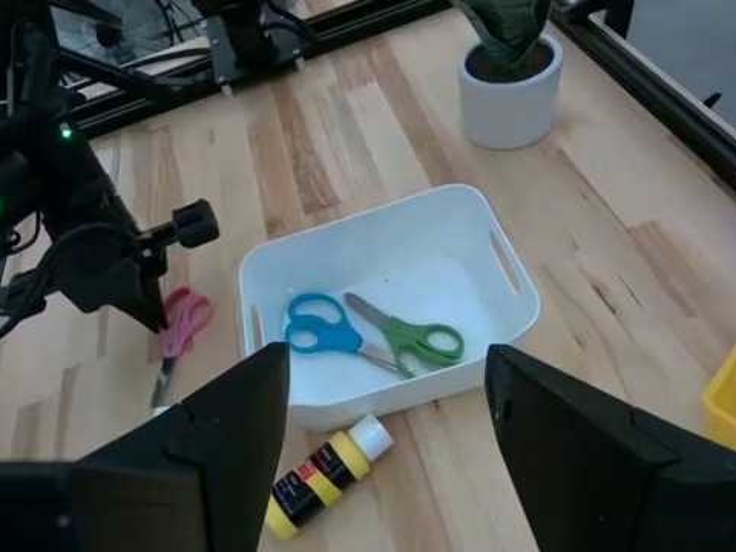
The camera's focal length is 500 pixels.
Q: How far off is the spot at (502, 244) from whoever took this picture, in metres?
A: About 0.36 metres
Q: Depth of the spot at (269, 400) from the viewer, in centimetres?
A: About 9 centimetres
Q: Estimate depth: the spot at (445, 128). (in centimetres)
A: About 55 centimetres
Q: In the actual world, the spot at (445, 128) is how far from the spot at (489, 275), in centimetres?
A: About 22 centimetres
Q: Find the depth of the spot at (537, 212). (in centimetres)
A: About 46 centimetres
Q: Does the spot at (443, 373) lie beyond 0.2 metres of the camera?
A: Yes
